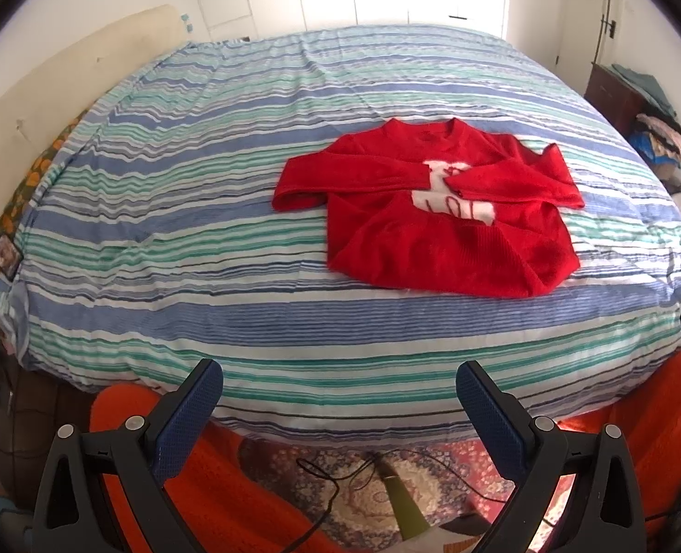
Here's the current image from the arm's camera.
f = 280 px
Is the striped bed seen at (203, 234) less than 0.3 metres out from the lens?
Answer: nope
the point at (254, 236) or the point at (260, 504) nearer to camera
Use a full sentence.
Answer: Weighing the point at (254, 236) against the point at (260, 504) for camera distance, the nearer is the point at (260, 504).
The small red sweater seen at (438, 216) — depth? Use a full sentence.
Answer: Measured from the camera, the small red sweater seen at (438, 216) is 0.334 metres away.
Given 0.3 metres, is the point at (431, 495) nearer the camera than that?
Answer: nope
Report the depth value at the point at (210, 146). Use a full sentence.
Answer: The point at (210, 146) appears at a camera distance of 0.520 metres.
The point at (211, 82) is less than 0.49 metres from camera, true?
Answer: nope
